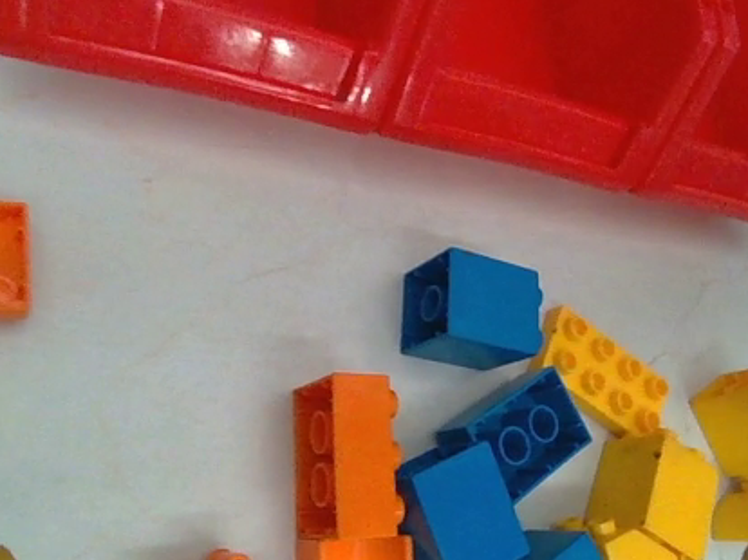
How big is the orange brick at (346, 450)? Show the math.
Physical size ≈ 4.7 cm
Endpoints: (344, 372), (350, 537)
Apparent size = √((350 − 344)² + (537 − 372)²) = 165 px
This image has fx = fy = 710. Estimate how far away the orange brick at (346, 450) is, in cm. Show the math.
Depth = focal length × physical size ÷ apparent size = 710 × 4.7 ÷ 165 = 20.2 cm
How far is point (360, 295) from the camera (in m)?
0.256
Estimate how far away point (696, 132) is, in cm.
37.5
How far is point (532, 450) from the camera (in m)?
0.257
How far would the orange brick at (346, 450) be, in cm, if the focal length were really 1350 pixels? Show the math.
Depth = focal length × physical size ÷ apparent size = 1350 × 4.7 ÷ 165 = 38.5 cm
